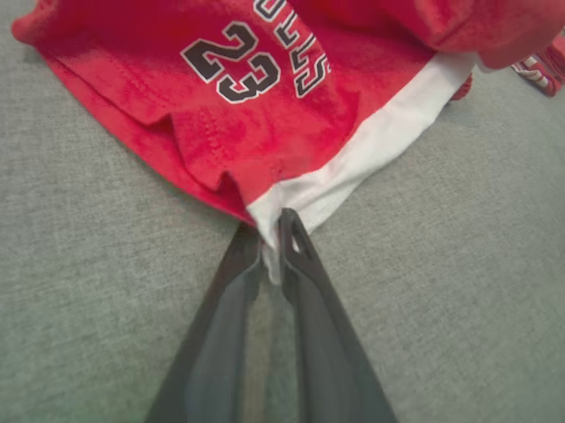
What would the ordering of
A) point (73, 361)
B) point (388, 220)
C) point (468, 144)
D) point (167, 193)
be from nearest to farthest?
point (73, 361), point (167, 193), point (388, 220), point (468, 144)

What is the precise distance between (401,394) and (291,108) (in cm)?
10.8

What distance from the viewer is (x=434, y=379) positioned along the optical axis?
3.77 inches

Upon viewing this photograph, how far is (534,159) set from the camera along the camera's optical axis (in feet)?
0.633

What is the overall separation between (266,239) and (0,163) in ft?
0.263

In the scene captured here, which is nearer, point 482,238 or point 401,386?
point 401,386

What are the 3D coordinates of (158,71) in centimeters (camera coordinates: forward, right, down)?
(10.5, -4.7, -5.3)

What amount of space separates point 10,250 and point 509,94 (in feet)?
1.039

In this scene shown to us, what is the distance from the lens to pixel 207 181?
93 mm

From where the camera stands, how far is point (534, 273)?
0.140m

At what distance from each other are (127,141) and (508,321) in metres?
0.160

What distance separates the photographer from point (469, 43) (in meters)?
0.145

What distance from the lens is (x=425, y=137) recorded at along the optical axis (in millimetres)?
157

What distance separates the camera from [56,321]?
0.064 m

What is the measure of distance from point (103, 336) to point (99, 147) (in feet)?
0.187

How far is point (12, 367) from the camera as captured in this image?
0.188 feet

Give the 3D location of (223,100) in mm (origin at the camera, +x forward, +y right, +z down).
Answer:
(110, -23, -43)

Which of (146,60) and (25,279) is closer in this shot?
(25,279)

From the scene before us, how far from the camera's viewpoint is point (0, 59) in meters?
0.089

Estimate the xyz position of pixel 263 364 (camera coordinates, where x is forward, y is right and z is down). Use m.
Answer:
(0.078, -0.005, 0.041)

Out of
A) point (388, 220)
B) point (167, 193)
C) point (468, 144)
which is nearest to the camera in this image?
point (167, 193)

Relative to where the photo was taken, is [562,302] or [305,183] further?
[562,302]

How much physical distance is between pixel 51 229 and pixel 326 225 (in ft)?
0.279
